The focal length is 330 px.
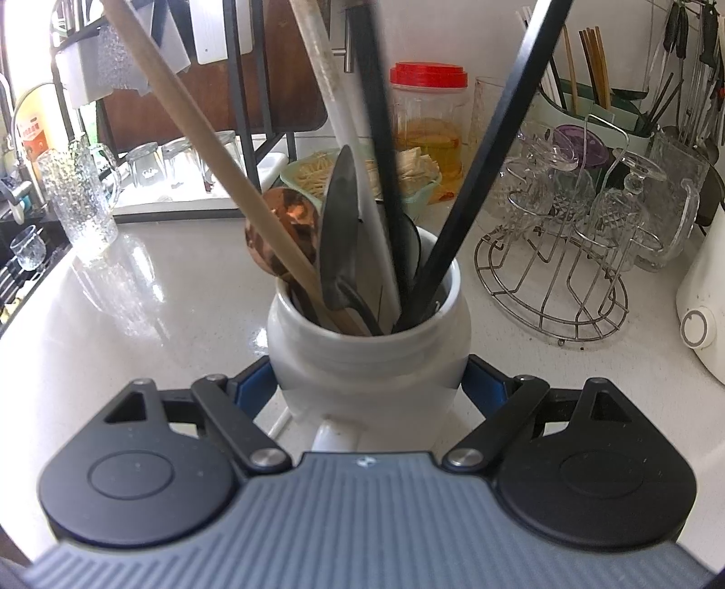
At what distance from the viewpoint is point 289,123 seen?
1.221 feet

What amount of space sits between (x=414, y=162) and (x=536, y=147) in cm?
10.7

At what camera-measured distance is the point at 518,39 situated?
12.75 inches

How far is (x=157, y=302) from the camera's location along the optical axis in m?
0.28

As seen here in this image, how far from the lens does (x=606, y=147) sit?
0.23 metres

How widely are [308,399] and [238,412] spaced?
0.03 meters

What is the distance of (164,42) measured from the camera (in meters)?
0.25

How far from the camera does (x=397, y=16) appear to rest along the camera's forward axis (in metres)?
0.33

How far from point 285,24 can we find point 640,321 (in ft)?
1.68

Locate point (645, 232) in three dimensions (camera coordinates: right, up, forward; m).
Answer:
(0.264, 0.044, 0.235)

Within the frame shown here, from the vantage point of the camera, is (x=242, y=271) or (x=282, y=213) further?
(x=242, y=271)

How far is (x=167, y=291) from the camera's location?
29.0 cm

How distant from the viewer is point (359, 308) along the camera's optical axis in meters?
0.10

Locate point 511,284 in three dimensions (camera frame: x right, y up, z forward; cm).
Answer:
(13.3, -0.5, 29.1)

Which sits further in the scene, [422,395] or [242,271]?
[242,271]

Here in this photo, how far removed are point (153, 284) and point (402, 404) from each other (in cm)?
31.0

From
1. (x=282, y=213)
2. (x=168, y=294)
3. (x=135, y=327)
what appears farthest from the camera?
(x=168, y=294)
